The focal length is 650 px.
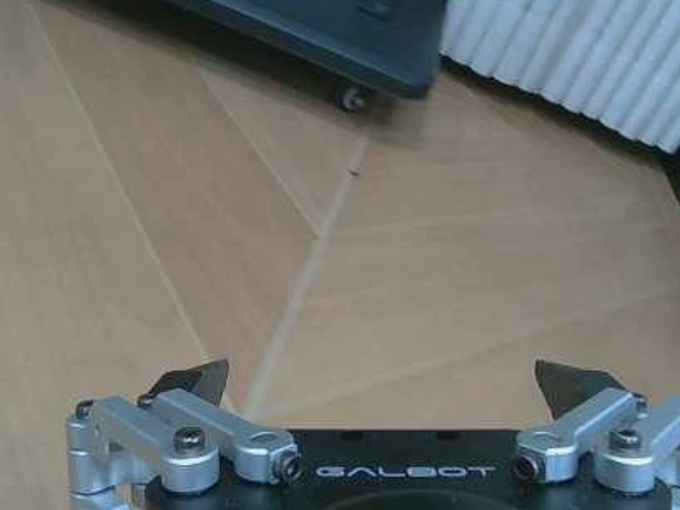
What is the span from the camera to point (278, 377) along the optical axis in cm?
41.4

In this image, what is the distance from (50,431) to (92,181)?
0.698ft

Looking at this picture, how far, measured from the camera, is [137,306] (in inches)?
16.39

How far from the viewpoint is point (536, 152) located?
83.2cm

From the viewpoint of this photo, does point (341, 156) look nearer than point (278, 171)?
No

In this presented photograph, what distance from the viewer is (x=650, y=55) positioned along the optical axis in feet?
2.800

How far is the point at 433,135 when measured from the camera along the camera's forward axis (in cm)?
76.1

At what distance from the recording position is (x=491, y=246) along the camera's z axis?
2.048 ft

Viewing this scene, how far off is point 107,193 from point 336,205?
196mm

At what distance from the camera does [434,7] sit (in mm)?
845

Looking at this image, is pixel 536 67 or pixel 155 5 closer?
pixel 155 5

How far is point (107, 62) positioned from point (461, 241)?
1.248ft

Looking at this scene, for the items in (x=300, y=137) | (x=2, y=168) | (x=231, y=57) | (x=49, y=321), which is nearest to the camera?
(x=49, y=321)

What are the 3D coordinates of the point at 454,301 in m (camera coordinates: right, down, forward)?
(0.095, 0.038, 0.539)

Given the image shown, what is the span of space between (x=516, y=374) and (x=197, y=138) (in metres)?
0.337

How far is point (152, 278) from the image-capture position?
1.437 ft

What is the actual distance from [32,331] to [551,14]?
0.750 meters

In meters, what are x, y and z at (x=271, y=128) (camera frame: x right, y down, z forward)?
(-0.067, -0.125, 0.639)

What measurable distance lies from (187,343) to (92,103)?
0.271 meters

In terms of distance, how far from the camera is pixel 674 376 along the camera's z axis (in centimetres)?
57.1

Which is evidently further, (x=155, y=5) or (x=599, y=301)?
(x=155, y=5)

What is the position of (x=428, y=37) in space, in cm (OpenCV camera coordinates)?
(10.3, -25.4, 74.6)

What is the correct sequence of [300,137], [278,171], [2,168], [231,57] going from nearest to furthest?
[2,168]
[278,171]
[300,137]
[231,57]
